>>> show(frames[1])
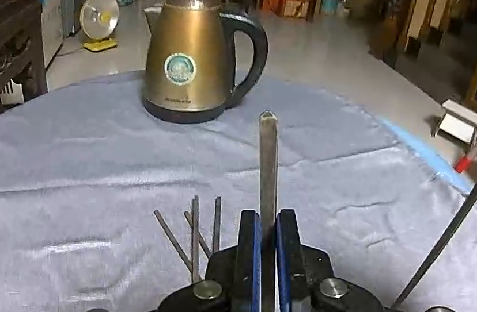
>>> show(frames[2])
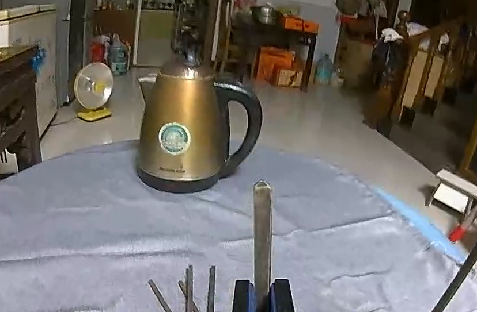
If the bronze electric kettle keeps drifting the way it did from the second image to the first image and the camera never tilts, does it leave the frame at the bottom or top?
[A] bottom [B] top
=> B
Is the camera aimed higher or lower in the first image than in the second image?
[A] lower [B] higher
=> A
